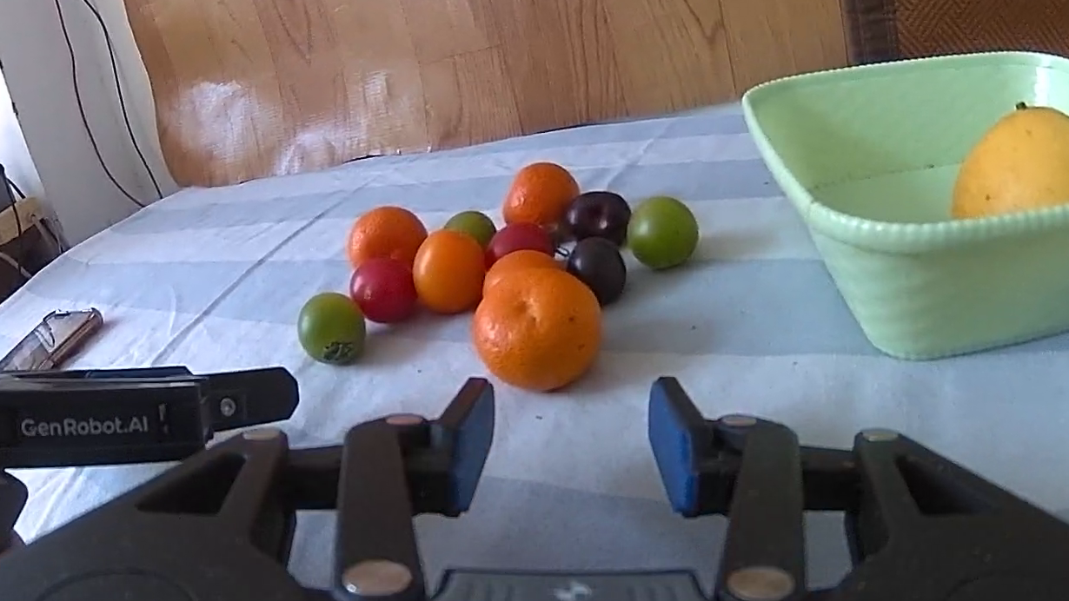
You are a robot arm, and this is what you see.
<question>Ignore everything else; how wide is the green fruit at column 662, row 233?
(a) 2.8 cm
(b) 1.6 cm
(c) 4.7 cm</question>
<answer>(a) 2.8 cm</answer>
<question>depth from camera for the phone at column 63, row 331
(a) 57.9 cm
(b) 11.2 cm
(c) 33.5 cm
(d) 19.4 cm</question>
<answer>(c) 33.5 cm</answer>
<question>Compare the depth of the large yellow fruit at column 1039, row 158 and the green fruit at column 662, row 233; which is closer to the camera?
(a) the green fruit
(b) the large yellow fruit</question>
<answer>(b) the large yellow fruit</answer>
